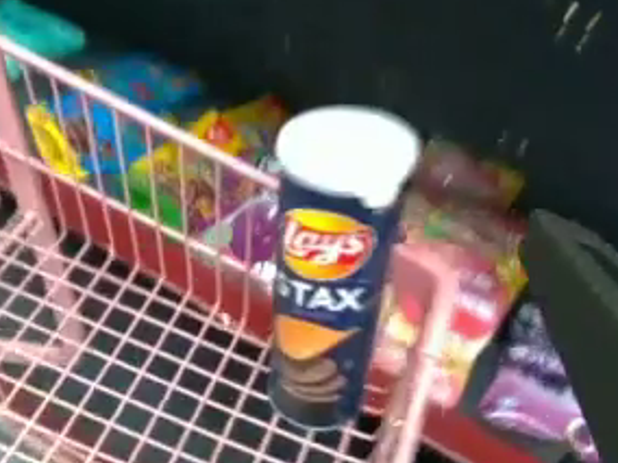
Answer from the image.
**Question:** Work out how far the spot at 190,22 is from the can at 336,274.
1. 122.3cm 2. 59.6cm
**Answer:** 2.

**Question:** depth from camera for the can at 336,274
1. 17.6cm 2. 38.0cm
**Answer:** 2.

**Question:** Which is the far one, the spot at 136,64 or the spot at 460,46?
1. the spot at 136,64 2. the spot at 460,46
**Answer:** 1.

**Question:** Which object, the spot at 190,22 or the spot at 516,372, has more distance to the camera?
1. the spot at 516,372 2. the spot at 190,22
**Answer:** 2.

